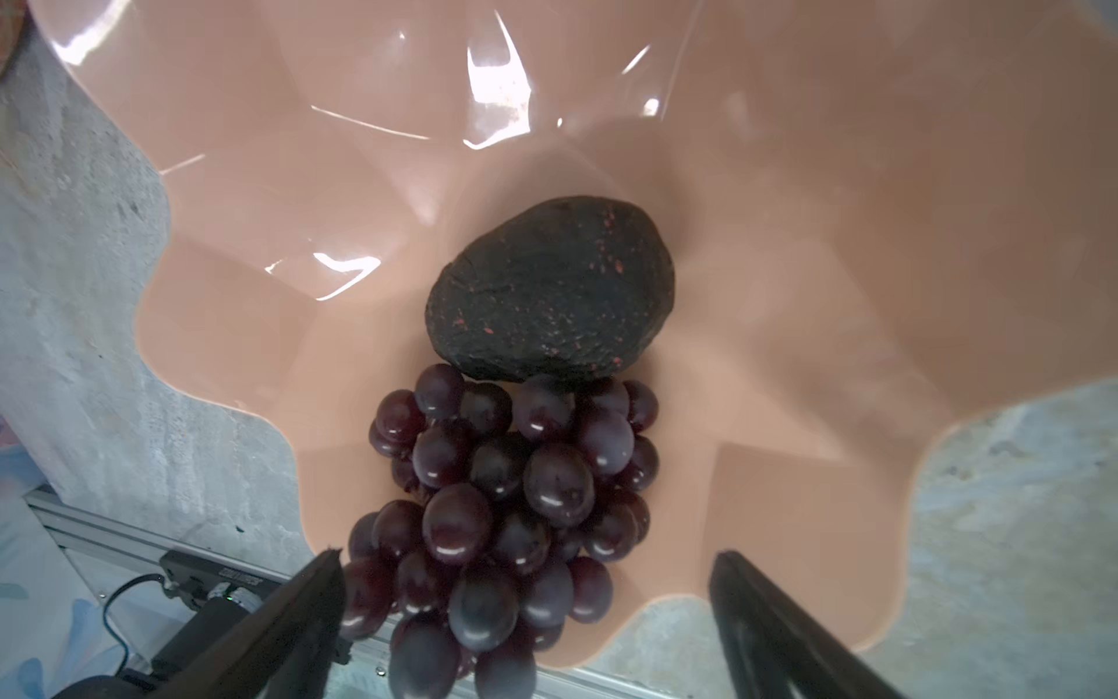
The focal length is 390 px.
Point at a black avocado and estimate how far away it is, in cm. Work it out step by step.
Position in the image: (553, 297)
Opposite edges: (431, 288), (674, 288)
Apparent size = 674 − 431 = 243 px
Real size ≈ 7.3 cm
Depth = focal length × real size ÷ apparent size = 390 × 7.3 ÷ 243 = 11.7 cm
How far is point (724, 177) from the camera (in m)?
0.122
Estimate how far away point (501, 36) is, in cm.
11.7
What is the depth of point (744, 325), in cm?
13.9
